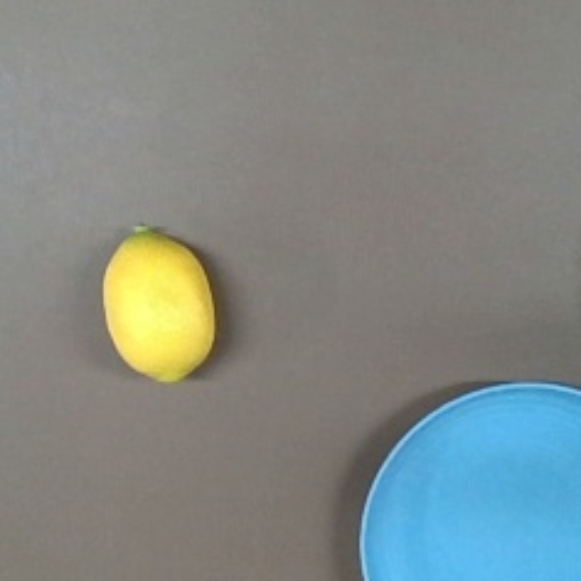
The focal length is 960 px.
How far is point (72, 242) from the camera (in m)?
0.59
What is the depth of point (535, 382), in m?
0.57
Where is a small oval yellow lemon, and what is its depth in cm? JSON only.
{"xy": [161, 306], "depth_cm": 52.9}
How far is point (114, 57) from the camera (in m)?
0.58
